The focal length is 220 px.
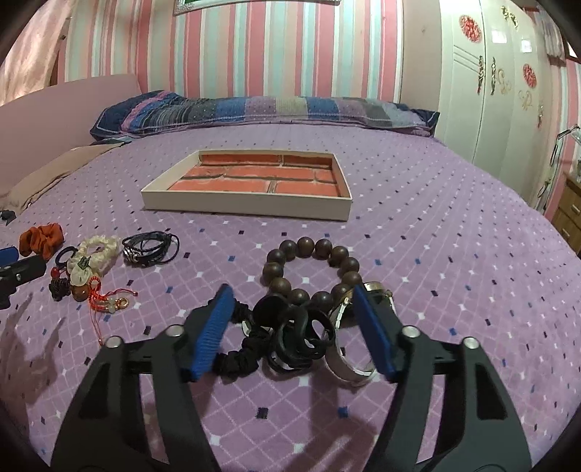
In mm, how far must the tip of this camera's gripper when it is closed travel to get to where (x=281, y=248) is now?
102

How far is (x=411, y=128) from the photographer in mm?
1078

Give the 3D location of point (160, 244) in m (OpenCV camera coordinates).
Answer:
(-0.149, 0.016, 0.227)

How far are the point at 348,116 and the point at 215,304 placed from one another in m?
1.213

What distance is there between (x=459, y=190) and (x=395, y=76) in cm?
155.6

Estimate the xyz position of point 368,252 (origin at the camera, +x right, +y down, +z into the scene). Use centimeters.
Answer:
(9.1, 2.5, 25.0)

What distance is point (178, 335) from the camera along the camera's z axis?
6.8 cm

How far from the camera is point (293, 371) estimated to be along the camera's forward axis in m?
0.134

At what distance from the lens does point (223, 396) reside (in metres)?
0.116

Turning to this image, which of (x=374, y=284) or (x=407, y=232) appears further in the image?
(x=407, y=232)

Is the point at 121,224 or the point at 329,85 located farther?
the point at 329,85

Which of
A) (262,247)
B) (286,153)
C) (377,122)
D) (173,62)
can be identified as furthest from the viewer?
(173,62)

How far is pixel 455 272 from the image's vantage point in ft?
0.692

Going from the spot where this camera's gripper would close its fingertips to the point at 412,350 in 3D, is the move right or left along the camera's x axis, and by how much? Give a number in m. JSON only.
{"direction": "right", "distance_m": 0.040}

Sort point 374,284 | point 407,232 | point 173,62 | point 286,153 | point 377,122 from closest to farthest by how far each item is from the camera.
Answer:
point 374,284, point 407,232, point 286,153, point 377,122, point 173,62

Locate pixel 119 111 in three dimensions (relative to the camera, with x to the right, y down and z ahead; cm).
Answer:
(-117.4, -82.5, 104.2)

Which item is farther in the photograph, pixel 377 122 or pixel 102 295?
pixel 377 122

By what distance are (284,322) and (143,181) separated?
0.488 metres

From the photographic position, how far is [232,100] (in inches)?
42.81

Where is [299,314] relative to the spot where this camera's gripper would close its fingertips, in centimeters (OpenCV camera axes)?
(0.5, 1.6, 0.6)

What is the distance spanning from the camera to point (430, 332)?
152 millimetres

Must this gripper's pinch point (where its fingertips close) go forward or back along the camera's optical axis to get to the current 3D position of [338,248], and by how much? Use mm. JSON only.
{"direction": "forward", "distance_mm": 101}

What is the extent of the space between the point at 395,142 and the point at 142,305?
97.2cm

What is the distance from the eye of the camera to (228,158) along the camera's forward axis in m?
0.505

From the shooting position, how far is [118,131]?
102.9cm

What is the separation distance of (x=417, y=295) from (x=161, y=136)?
4.070 feet

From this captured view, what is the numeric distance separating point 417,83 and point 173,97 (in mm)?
1832
